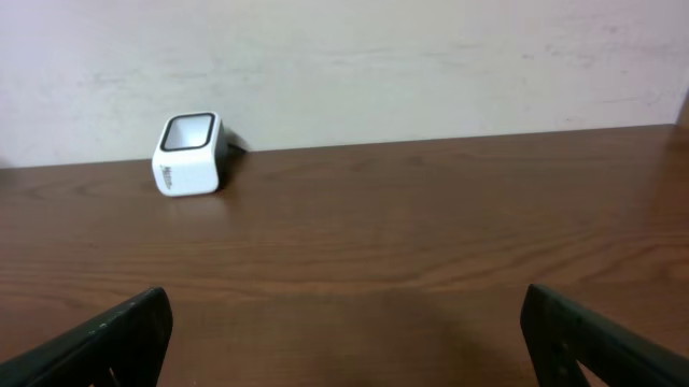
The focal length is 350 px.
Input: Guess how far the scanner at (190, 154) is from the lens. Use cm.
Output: I'd say 48.2 cm.
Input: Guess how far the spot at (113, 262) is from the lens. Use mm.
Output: About 388 mm from the camera.
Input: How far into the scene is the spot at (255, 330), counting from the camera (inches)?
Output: Looks like 11.7 in.
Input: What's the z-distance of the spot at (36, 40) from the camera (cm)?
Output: Close to 53.9 cm.
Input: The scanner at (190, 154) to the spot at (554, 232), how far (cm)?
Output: Somewhere around 46.6 cm.
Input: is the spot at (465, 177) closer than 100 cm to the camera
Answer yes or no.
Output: yes
